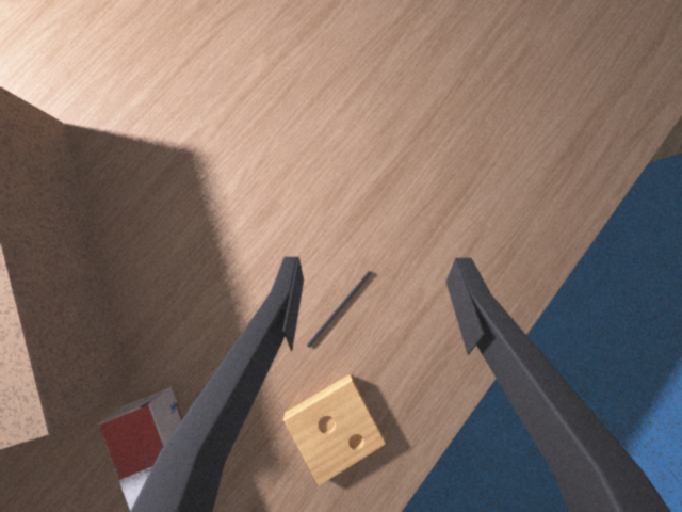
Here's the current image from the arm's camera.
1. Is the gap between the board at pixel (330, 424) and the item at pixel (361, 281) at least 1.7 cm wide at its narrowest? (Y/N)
Y
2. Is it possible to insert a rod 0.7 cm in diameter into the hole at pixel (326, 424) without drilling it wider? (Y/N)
Y
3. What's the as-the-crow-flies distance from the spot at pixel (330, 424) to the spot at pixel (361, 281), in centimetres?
approximately 11.5 cm
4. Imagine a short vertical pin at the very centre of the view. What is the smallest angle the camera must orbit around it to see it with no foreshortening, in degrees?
approximately 84 deg
